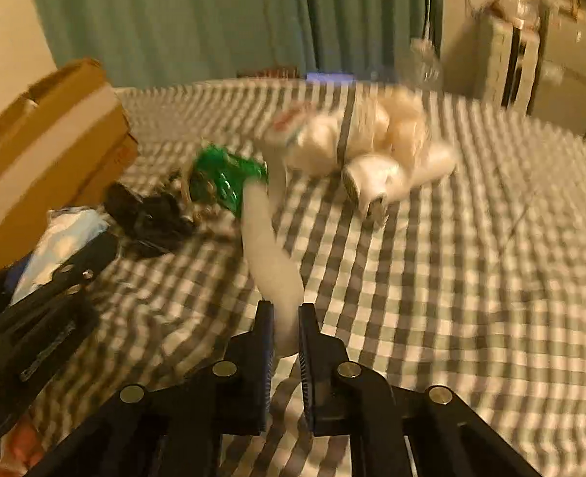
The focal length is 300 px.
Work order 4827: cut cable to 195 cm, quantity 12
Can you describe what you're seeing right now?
I see my black gripper holding a long whitish object over a checkered cloth, with a green item, a dark item and a pile of pale items further back.
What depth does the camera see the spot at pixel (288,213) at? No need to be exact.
Around 24 centimeters.
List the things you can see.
A black gripper, a long whitish object, a checkered cloth, a shiny green item, a dark item, some pale bundled items, a cardboard box and a greenish curtain.
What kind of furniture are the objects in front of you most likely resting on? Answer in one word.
Table
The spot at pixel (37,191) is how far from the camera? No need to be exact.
Around 20 centimeters.
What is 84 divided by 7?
It's 12.
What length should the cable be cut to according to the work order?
The cable should be cut to 195 cm.
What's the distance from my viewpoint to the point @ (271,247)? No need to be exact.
Around 15 centimeters.
